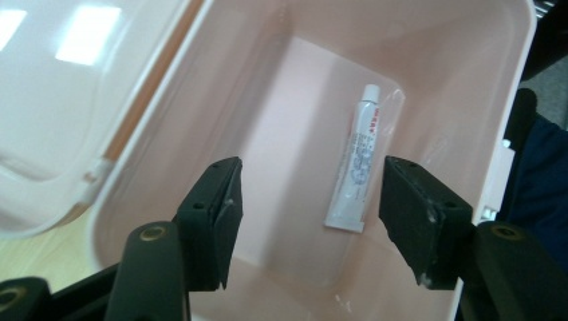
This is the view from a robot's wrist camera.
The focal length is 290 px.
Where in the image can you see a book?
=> Not in frame.
Estimate the distance between the camera and the spot at pixel x=444, y=79.
=> Approximately 0.221 m.
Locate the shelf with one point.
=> Not in frame.
Range to the small white tube?
=> Approximately 0.248 m.
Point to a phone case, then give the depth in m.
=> No phone case in this image.
